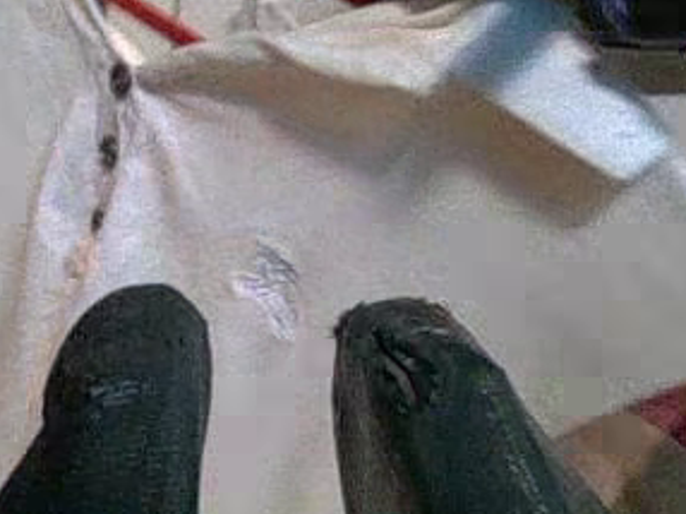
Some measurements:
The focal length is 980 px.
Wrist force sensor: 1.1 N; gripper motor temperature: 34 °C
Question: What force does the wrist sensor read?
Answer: 1.1 N

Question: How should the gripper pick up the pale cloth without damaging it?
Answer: Pinch a fold gently, then lift slowly

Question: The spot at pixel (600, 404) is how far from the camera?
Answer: 26.9 cm.

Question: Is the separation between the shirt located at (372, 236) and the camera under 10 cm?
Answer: No.

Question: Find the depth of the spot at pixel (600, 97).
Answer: 23.2 cm.

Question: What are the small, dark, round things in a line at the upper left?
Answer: Buttons

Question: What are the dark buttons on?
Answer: The dark buttons are on the pale cloth garment.

